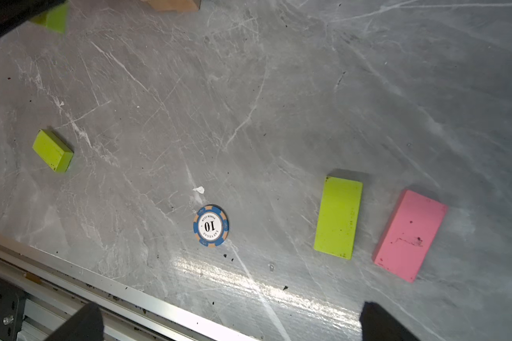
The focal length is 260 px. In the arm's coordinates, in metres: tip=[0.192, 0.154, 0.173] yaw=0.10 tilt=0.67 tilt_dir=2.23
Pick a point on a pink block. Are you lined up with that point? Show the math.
Pink block: at (419, 213)
Going straight down, the gripper lands at: (295, 239)
Error right in the picture ≈ 0.095 m
Error up in the picture ≈ 0.026 m
Picture right, in the arm's axes = (cos(yaw), sin(yaw)) = (cos(0.10), sin(0.10)) = (0.995, 0.100)
Picture up, in the arm's axes = (-sin(yaw), cos(yaw)) = (-0.100, 0.995)
Move = error right * picture right + error up * picture up = 0.095 * (0.995, 0.100) + 0.026 * (-0.100, 0.995) = (0.092, 0.035) m
New position = tip + move = (0.192, 0.154) + (0.092, 0.035) = (0.284, 0.189) m
Distance to move = sqrt(0.092^2 + 0.035^2) = 0.098 m
Lined up (within 0.02 m)? 0.098 >= 0.02, so no
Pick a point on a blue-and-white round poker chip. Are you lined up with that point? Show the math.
Blue-and-white round poker chip: at (211, 221)
Going straight down, the gripper lands at: (295, 239)
Error right in the picture ≈ -0.084 m
Error up in the picture ≈ 0.013 m
Picture right, in the arm's axes = (cos(yaw), sin(yaw)) = (cos(0.10), sin(0.10)) = (0.995, 0.100)
Picture up, in the arm's axes = (-sin(yaw), cos(yaw)) = (-0.100, 0.995)
Move = error right * picture right + error up * picture up = -0.084 * (0.995, 0.100) + 0.013 * (-0.100, 0.995) = (-0.085, 0.005) m
New position = tip + move = (0.192, 0.154) + (-0.085, 0.005) = (0.107, 0.159) m
Distance to move = sqrt((-0.085)^2 + 0.005^2) = 0.085 m
Lined up (within 0.02 m)? 0.085 >= 0.02, so no
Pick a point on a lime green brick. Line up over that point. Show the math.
Lime green brick: at (50, 148)
Going straight down, the gripper lands at: (295, 239)
Error right in the picture ≈ -0.318 m
Error up in the picture ≈ 0.097 m
Picture right, in the arm's axes = (cos(yaw), sin(yaw)) = (cos(0.10), sin(0.10)) = (0.995, 0.100)
Picture up, in the arm's axes = (-sin(yaw), cos(yaw)) = (-0.100, 0.995)
Move = error right * picture right + error up * picture up = -0.318 * (0.995, 0.100) + 0.097 * (-0.100, 0.995) = (-0.326, 0.065) m
New position = tip + move = (0.192, 0.154) + (-0.326, 0.065) = (-0.134, 0.219) m
Distance to move = sqrt((-0.326)^2 + 0.065^2) = 0.332 m
Lined up before the move (within 0.02 m)? 0.332 >= 0.02, so no
